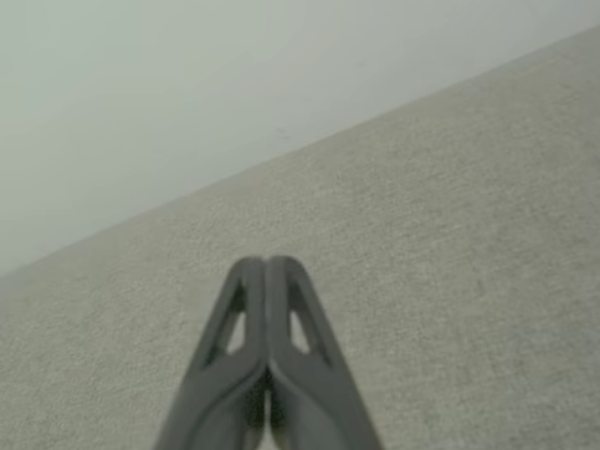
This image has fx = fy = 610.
Has the spot at (548, 344) got more than 40 cm of space between it and the camera? (yes/no)

No

Tell me the distance between the camera and the spot at (591, 333).

Roughly 21.9 cm

Judging by depth only, is the spot at (342, 218) nearer to the viewer than the spot at (50, 124)? (yes/no)

Yes

What's the range from the camera to the spot at (46, 102)?

Roughly 67.3 cm

Which is closer: the spot at (275, 44), the spot at (336, 400)?

The spot at (336, 400)

What's the as-the-crow-flies distance from the spot at (275, 44) to the spot at (336, 400)?

Roughly 59.9 cm

